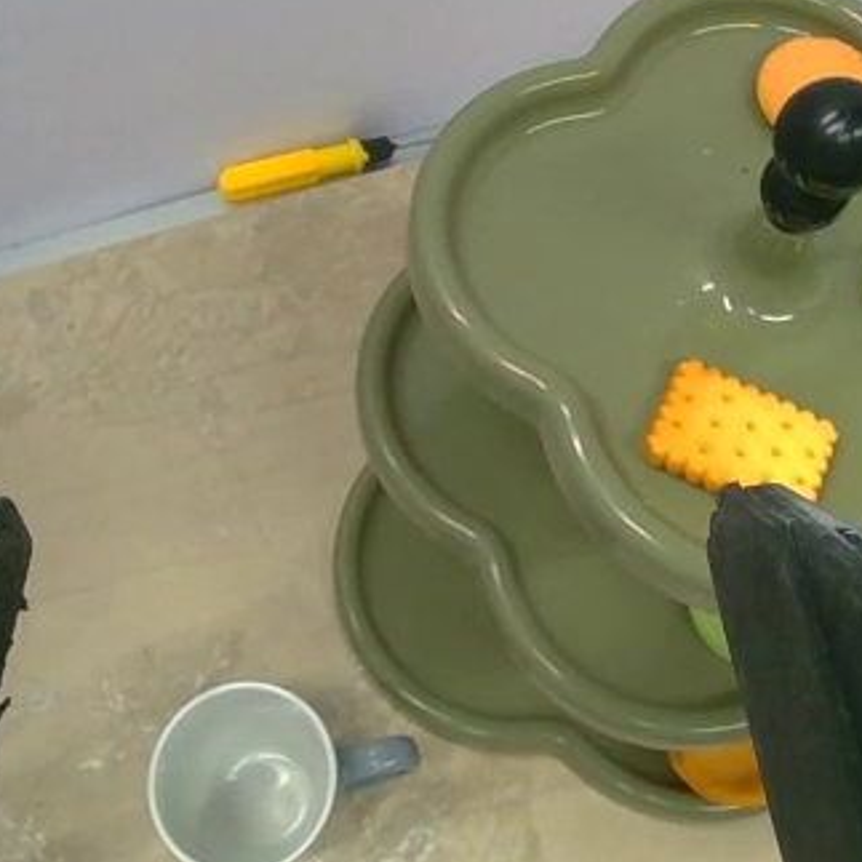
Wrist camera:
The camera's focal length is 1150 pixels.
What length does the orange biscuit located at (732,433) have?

close to 0.045m

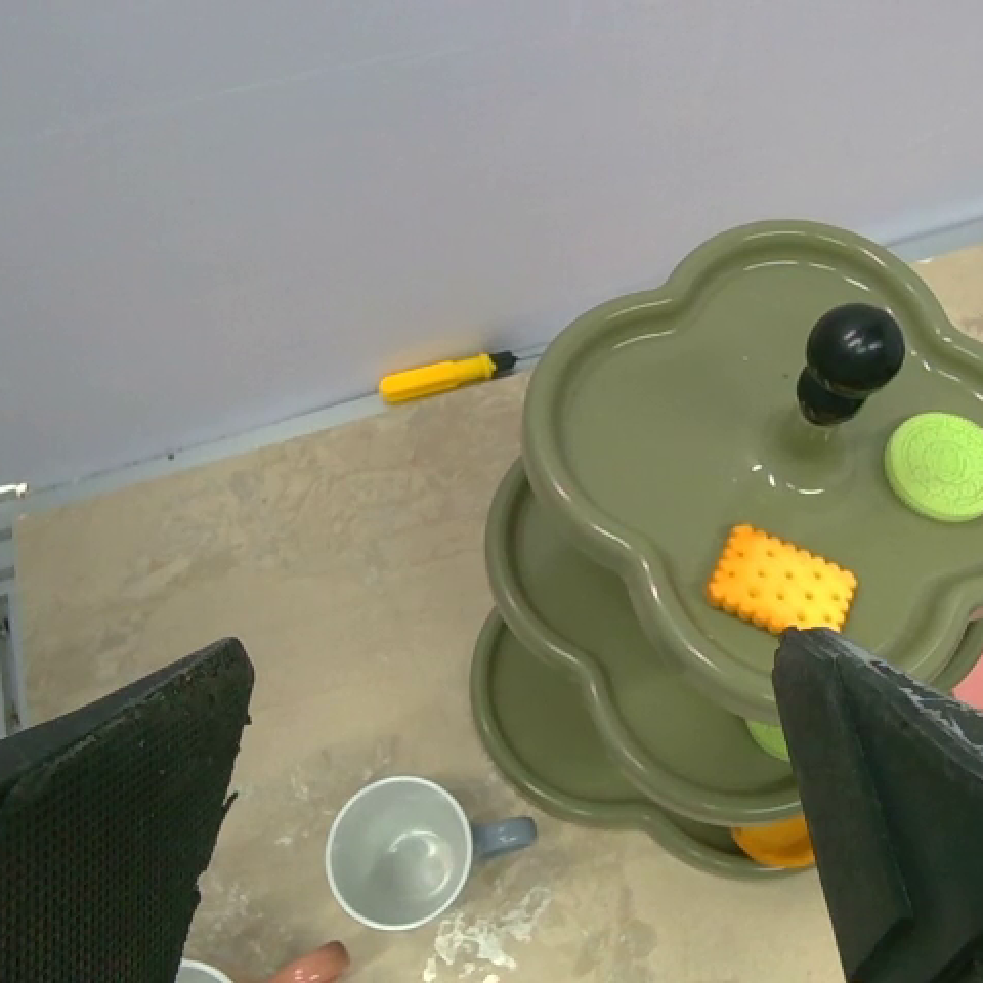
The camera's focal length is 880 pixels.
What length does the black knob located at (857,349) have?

close to 0.040m

